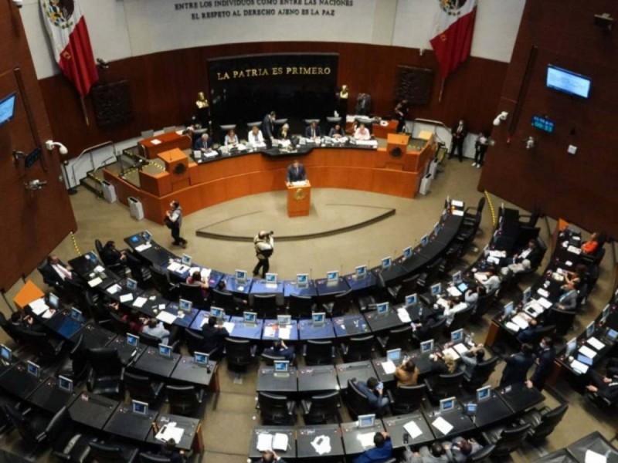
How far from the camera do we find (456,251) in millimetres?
12641

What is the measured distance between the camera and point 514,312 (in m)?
10.8

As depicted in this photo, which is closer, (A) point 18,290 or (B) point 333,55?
(A) point 18,290

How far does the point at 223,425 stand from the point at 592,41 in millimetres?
12309

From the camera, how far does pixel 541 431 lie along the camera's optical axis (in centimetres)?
853

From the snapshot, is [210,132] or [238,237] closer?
[238,237]

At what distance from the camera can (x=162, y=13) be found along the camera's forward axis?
16.4m

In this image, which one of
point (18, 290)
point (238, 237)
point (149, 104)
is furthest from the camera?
point (149, 104)

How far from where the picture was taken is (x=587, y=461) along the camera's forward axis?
7.85 meters

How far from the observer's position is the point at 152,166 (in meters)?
14.8

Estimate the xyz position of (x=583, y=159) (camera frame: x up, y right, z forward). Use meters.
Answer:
(1.94, 7.37, 13.60)

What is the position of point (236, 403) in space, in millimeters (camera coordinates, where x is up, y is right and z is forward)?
(-3278, -1377, 9664)

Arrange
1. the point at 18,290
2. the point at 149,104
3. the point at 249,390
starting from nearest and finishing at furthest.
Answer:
the point at 249,390
the point at 18,290
the point at 149,104

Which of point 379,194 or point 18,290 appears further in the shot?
point 379,194

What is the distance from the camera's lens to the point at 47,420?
864cm

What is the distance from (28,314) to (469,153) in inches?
593

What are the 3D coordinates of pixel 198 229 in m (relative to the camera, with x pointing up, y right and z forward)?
(0.06, -3.17, 14.50)

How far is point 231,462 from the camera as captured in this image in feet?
28.3

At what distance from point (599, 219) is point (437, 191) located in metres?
4.78

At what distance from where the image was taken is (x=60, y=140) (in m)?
15.4

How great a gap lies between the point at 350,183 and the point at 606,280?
308 inches

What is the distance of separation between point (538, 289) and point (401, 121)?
29.6ft

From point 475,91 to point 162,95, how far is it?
10.9 metres
